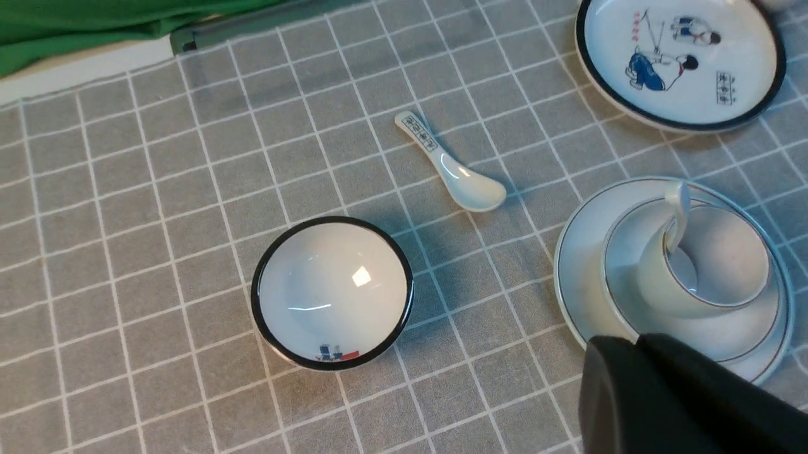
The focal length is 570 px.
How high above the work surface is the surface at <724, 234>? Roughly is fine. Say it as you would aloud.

seven centimetres

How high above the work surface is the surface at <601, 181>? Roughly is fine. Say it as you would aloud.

zero centimetres

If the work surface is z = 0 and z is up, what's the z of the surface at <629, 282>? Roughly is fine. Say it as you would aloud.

four centimetres

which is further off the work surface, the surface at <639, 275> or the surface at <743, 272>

the surface at <743, 272>

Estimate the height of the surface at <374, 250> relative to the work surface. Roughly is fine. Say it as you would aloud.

four centimetres

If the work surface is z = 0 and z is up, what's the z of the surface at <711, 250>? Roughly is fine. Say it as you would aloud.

six centimetres

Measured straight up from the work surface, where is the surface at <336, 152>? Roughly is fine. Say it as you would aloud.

zero centimetres

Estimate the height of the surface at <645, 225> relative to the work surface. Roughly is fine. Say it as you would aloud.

four centimetres

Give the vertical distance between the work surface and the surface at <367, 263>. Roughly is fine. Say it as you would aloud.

four centimetres

